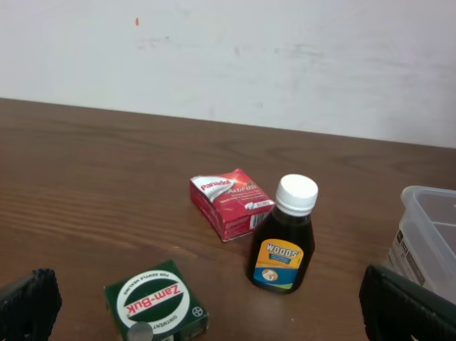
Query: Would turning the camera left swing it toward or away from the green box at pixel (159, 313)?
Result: toward
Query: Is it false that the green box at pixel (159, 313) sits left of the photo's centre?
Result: no
